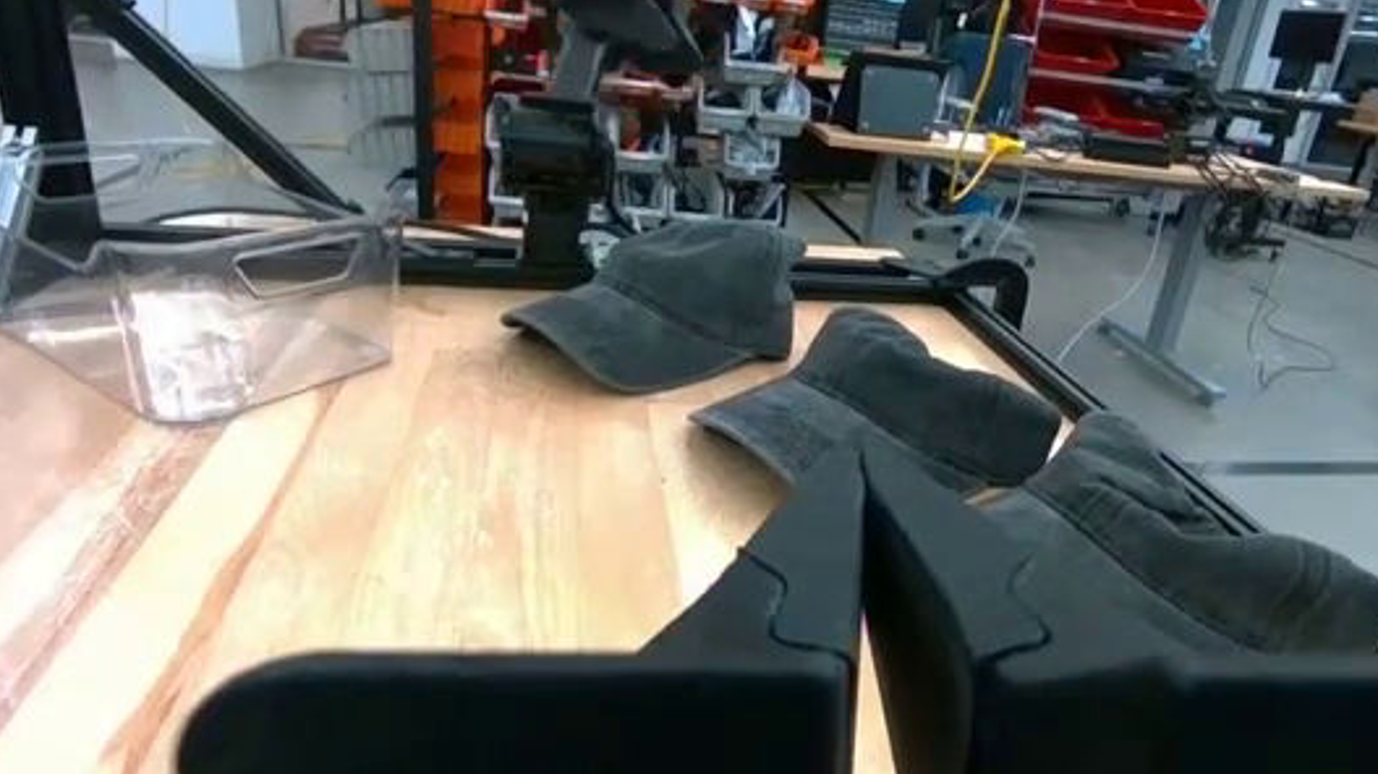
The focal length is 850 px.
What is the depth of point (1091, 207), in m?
5.616
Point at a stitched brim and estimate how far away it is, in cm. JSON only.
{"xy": [623, 343], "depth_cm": 59.3}
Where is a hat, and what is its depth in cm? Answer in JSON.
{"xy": [681, 309], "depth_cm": 62.6}
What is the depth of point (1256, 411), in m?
3.130
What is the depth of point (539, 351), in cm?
61.8
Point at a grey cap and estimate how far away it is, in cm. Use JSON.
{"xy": [1232, 592], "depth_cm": 37.2}
